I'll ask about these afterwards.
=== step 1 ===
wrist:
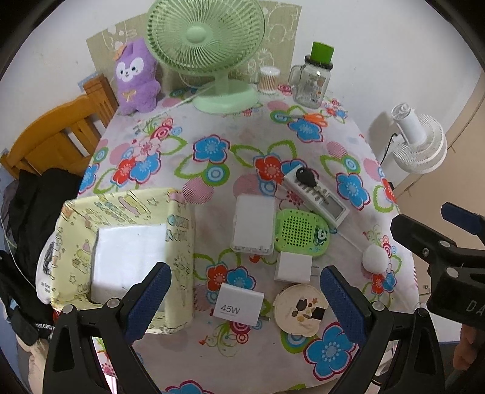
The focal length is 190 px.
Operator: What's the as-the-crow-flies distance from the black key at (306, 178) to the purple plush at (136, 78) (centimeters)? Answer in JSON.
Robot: {"result_cm": 46.6}
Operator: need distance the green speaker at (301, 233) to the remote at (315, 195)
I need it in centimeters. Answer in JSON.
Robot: {"result_cm": 6.7}
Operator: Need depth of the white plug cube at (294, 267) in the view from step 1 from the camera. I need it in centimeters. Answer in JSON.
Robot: {"result_cm": 23.3}
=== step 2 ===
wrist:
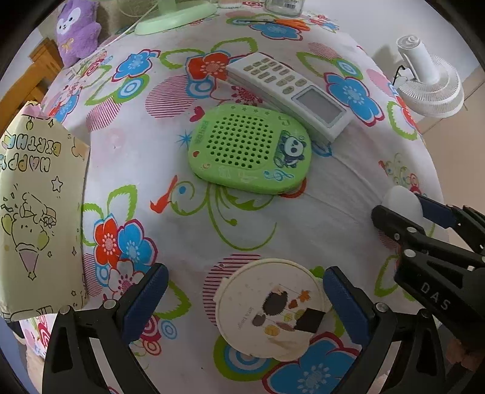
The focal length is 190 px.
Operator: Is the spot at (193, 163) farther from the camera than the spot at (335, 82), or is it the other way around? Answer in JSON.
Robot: {"result": "spot at (335, 82)"}
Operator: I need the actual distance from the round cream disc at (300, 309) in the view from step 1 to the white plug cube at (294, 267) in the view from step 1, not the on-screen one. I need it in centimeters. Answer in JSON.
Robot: {"result_cm": 6.2}
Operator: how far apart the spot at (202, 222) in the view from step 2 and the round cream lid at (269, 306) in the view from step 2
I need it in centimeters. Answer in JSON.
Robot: {"result_cm": 7.3}
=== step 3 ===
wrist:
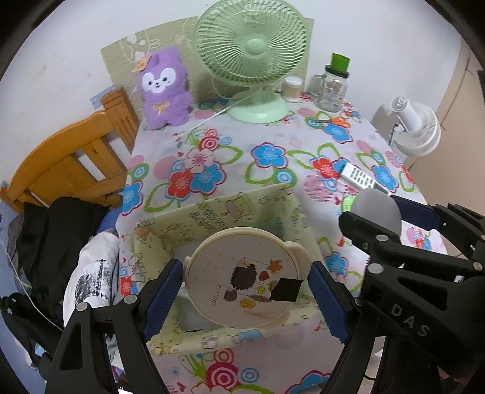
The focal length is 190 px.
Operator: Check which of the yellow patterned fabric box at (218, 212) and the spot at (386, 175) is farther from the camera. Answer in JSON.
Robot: {"result": "spot at (386, 175)"}
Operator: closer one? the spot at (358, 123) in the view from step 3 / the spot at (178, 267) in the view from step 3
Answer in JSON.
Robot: {"result": "spot at (178, 267) in the view from step 3"}
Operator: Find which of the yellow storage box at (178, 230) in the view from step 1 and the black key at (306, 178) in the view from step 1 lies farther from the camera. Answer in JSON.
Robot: {"result": "black key"}
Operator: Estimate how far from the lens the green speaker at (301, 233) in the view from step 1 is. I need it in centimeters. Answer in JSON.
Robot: {"result_cm": 27.1}
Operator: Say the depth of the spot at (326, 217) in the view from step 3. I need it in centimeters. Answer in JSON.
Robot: {"result_cm": 30.4}
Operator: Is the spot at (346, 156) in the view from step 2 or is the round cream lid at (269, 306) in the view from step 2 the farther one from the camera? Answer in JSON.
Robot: {"result": "spot at (346, 156) in the view from step 2"}
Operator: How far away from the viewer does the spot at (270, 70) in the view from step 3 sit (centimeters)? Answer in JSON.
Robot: {"result_cm": 27.9}
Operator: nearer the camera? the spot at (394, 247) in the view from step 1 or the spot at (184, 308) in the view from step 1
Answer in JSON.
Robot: {"result": "spot at (184, 308) in the view from step 1"}
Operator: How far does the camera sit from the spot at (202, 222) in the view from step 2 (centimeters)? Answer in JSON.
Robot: {"result_cm": 12.5}
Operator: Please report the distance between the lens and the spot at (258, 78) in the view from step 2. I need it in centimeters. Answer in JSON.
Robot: {"result_cm": 13.1}
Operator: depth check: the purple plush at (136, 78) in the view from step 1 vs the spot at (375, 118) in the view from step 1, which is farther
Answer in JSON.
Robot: {"result": "spot at (375, 118) in the view from step 1"}
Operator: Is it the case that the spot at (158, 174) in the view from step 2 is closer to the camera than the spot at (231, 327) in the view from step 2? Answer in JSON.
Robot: {"result": false}
